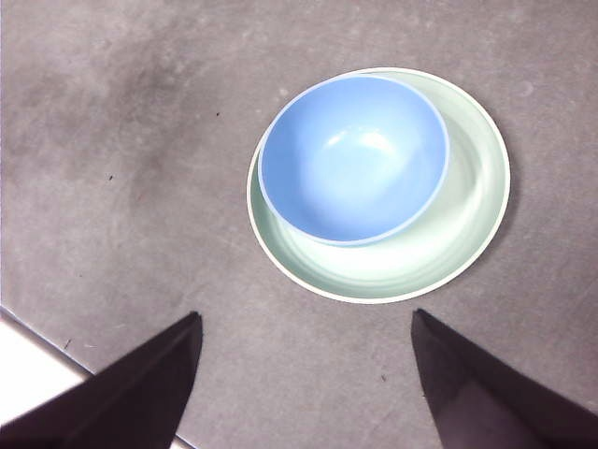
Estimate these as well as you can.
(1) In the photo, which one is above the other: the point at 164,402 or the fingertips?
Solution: the fingertips
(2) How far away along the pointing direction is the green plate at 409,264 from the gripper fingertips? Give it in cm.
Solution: 18.3
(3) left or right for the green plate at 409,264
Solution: right
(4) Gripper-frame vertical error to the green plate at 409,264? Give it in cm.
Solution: down: 7.3
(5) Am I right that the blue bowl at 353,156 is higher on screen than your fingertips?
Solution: yes
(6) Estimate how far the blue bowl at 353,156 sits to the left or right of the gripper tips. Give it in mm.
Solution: right: 41
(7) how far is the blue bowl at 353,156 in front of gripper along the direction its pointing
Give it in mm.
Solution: 263
